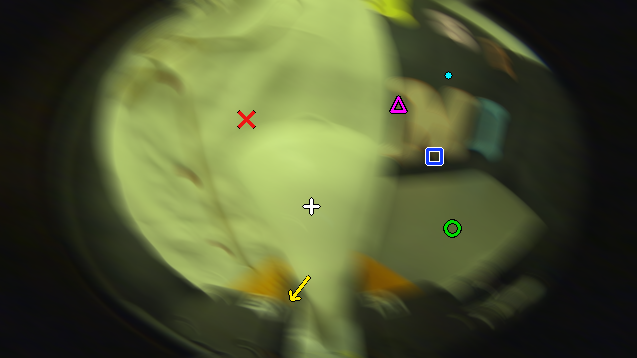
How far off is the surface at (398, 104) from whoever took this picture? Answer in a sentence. Along the camera's viewing axis, the surface at (398, 104) is 43.5 cm out.
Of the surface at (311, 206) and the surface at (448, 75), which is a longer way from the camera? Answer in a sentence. Out of the surface at (311, 206) and the surface at (448, 75), the one further from the camera is the surface at (448, 75).
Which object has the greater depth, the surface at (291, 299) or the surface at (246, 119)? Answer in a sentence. Looking at the surface at (291, 299) and the surface at (246, 119), the one further back is the surface at (246, 119).
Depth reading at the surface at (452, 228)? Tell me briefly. The surface at (452, 228) sits 26.1 cm from the camera.
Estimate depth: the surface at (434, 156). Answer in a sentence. In camera coordinates, the surface at (434, 156) has a depth of 54.3 cm.
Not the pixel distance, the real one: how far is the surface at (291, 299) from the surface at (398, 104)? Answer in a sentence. The segment joining the surface at (291, 299) and the surface at (398, 104) has a length of 55.0 cm.
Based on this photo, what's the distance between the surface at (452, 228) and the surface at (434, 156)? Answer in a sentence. As the crow flies, the surface at (452, 228) to the surface at (434, 156) is 38.7 cm.
